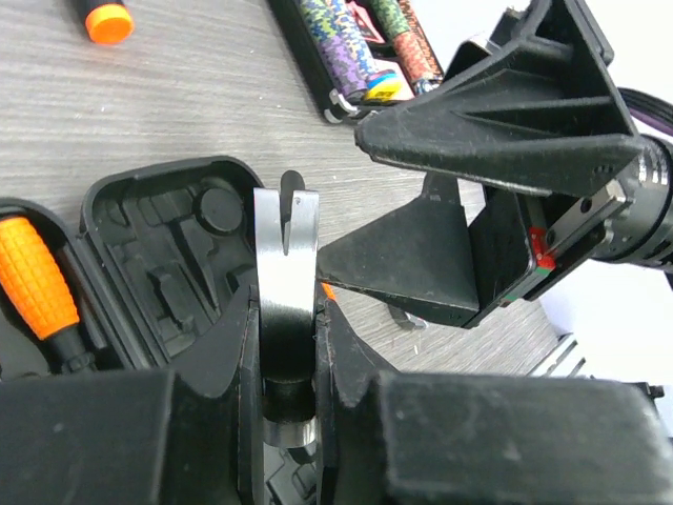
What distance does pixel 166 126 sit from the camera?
347 mm

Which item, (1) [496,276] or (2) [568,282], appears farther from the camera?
(2) [568,282]

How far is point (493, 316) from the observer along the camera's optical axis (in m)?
0.60

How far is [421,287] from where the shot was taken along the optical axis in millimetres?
203

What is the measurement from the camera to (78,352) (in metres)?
0.22

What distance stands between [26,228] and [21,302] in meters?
0.04

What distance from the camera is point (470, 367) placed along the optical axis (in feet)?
1.71

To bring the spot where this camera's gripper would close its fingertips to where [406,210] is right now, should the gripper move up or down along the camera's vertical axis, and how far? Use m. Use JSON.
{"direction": "up", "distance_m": 0.039}

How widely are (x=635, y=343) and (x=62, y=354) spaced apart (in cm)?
77.8

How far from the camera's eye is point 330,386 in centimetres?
7.8

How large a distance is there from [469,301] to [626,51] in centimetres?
64.2

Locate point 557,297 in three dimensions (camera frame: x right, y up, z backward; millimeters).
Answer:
(363, -74, -775)

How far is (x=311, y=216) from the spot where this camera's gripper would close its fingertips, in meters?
0.04

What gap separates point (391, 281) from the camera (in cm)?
20.0

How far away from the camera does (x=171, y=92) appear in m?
0.36

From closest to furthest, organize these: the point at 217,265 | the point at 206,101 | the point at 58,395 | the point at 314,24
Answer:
the point at 58,395 → the point at 217,265 → the point at 206,101 → the point at 314,24

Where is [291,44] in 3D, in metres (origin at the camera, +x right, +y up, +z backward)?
(-0.051, 0.232, -0.505)

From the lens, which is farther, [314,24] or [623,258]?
[314,24]

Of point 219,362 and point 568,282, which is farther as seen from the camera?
point 568,282

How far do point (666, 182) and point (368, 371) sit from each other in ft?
0.57

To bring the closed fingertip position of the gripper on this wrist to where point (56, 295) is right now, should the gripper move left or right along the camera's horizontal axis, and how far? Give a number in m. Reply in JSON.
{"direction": "left", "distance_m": 0.127}

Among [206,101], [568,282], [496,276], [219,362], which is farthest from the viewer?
[568,282]

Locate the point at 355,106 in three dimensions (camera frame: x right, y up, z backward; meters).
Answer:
(0.020, 0.155, -0.487)

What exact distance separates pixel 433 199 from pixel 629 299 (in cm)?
62.3

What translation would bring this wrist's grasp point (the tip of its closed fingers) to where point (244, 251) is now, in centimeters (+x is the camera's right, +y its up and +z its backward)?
(-5.6, 1.9, -19.5)

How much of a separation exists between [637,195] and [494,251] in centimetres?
5.8

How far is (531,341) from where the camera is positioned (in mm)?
654
